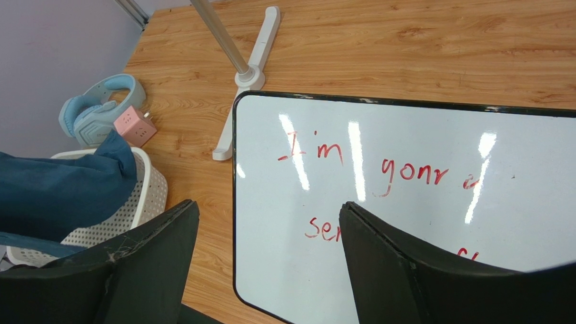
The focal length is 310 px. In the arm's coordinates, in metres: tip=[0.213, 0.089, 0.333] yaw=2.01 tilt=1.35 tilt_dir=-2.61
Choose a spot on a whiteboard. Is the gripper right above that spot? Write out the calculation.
Whiteboard: at (498, 219)
Where the gripper would land: (359, 277)
Error right in the image ≈ 0.139 m
Error up in the image ≈ 0.024 m
Image right, in the arm's axes = (cos(yaw), sin(yaw)) = (cos(2.01), sin(2.01)) = (-0.425, 0.905)
Image up, in the arm's axes = (-sin(yaw), cos(yaw)) = (-0.905, -0.425)
Move = error right * image right + error up * image up = 0.139 * (-0.425, 0.905) + 0.024 * (-0.905, -0.425) = (-0.081, 0.116) m
New position = tip + move = (0.213, 0.089) + (-0.081, 0.116) = (0.132, 0.205) m
Length of the move = sqrt((-0.081)^2 + 0.116^2) = 0.141 m
Lined up (within 0.02 m)? 0.141 >= 0.02, so no
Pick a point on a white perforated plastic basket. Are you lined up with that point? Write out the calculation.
White perforated plastic basket: at (143, 207)
Where the gripper would land: (359, 277)
Error right in the image ≈ -0.328 m
Error up in the image ≈ 0.115 m
Image right, in the arm's axes = (cos(yaw), sin(yaw)) = (cos(2.01), sin(2.01)) = (-0.425, 0.905)
Image up, in the arm's axes = (-sin(yaw), cos(yaw)) = (-0.905, -0.425)
Move = error right * image right + error up * image up = -0.328 * (-0.425, 0.905) + 0.115 * (-0.905, -0.425) = (0.035, -0.346) m
New position = tip + move = (0.213, 0.089) + (0.035, -0.346) = (0.248, -0.257) m
Length of the move = sqrt(0.035^2 + (-0.346)^2) = 0.348 m
Lined up (within 0.02 m)? 0.348 >= 0.02, so no
